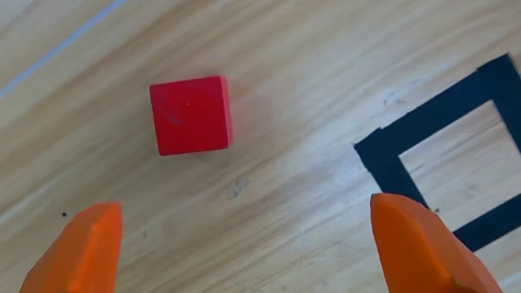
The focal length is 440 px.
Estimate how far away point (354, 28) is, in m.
0.257
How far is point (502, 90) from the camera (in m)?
0.257
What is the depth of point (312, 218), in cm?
28.6
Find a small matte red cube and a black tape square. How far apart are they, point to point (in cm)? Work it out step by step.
Small matte red cube: pixel (191, 108), depth ≈ 23.6 cm
Black tape square: pixel (497, 82), depth ≈ 25.6 cm
Difference in the image plane ≈ 18.2 cm
Depth difference = 25.6 − 23.6 = 2.0 cm
Total distance = √(difference in the image plane² + depth difference²) = √(18.2² + 2.0²) = 18.3 cm
